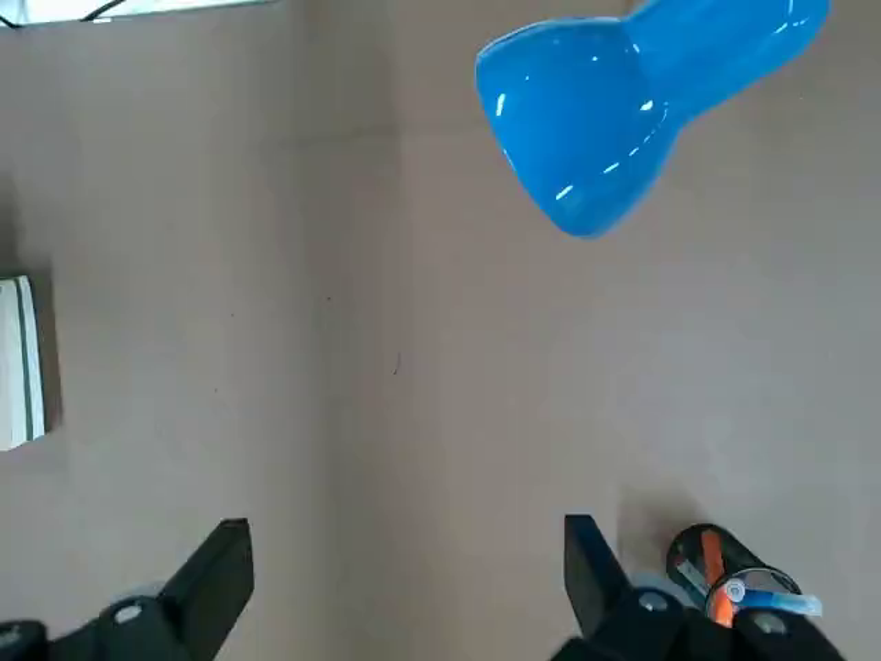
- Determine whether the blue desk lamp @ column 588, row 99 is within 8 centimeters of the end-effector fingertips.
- No.
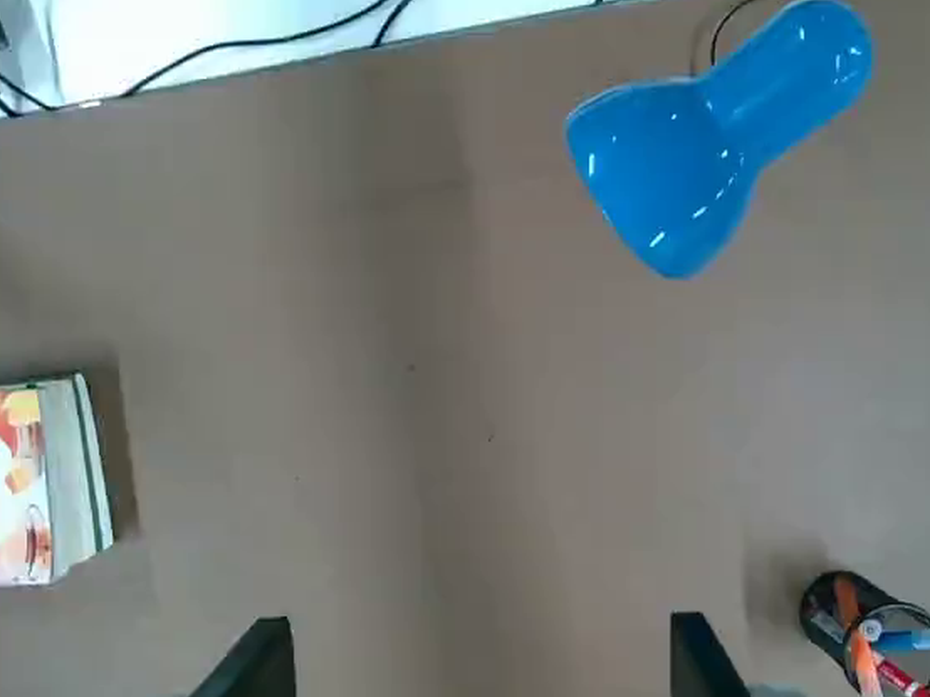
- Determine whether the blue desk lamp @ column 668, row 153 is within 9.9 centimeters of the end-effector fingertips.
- No.
